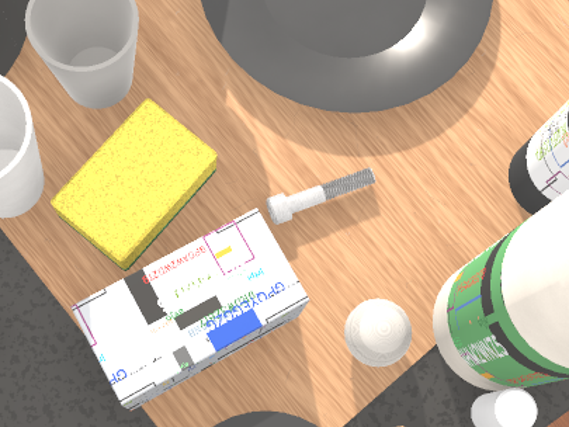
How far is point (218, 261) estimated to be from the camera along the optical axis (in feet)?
1.870

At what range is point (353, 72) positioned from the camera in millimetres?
675

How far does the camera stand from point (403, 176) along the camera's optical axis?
66.9 cm

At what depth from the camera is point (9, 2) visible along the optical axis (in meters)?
0.663

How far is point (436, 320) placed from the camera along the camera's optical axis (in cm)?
63.7

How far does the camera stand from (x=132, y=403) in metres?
0.576

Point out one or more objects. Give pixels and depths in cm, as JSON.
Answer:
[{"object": "ball", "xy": [378, 332], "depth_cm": 59.9}, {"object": "cup", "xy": [86, 34], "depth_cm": 65.2}]

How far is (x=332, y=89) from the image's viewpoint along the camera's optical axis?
66.7 cm

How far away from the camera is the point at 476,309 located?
21.34 inches

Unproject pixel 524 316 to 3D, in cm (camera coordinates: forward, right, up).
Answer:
(47.3, 11.7, -5.0)
